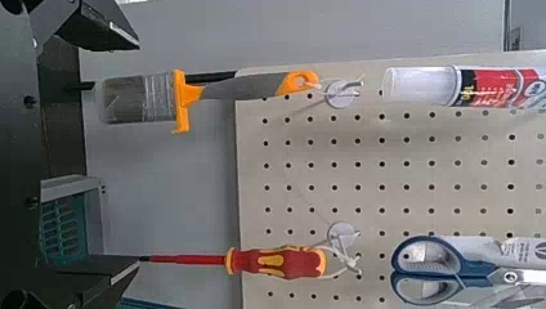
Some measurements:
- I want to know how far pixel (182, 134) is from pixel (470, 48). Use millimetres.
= 405
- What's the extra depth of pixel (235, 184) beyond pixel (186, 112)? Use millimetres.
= 107
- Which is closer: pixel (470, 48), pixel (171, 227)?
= pixel (470, 48)
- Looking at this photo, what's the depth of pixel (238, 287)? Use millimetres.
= 415
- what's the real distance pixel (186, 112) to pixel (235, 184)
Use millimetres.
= 143
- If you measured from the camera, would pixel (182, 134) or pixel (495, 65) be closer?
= pixel (495, 65)
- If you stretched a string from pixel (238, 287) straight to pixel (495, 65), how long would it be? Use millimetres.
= 443
